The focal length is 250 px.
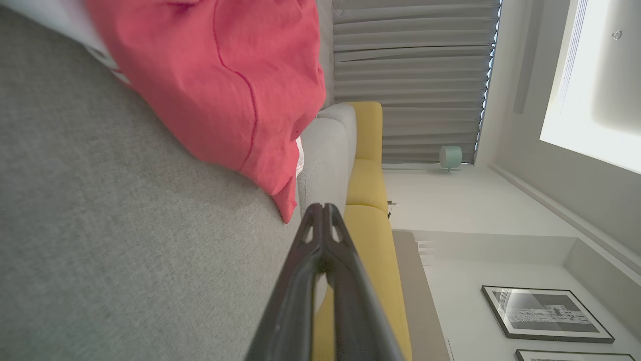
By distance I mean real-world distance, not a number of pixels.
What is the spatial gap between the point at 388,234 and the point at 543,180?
2277mm

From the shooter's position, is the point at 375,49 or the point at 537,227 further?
the point at 375,49

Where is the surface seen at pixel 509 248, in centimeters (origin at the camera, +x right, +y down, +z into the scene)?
(154.5, 46.2, 196.7)

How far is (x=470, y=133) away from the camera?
352.5 cm

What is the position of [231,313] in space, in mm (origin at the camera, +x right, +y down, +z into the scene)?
(-74, 99, 199)

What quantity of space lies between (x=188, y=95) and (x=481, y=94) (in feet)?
13.54

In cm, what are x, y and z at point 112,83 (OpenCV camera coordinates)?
(-9.3, -4.9, 10.5)

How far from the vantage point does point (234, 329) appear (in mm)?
204

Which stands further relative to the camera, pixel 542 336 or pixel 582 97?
pixel 582 97

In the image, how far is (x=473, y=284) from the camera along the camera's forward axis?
1.82m

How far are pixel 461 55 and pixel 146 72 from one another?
4.01 m

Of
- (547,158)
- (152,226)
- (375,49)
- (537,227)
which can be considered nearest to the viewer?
(152,226)

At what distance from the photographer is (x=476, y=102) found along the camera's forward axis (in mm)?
3344

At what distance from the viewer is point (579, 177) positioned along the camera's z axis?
2113 mm

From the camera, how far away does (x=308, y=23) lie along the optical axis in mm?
170

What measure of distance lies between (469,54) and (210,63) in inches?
158.03

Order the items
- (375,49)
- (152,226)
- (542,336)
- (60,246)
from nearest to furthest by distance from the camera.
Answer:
(60,246), (152,226), (542,336), (375,49)

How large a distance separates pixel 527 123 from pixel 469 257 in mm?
2003

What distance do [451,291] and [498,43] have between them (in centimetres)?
314.3

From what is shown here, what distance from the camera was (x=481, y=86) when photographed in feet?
10.70

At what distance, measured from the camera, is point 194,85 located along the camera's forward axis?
3.93 inches

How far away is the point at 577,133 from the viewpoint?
2.20m

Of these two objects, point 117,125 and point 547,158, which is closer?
point 117,125
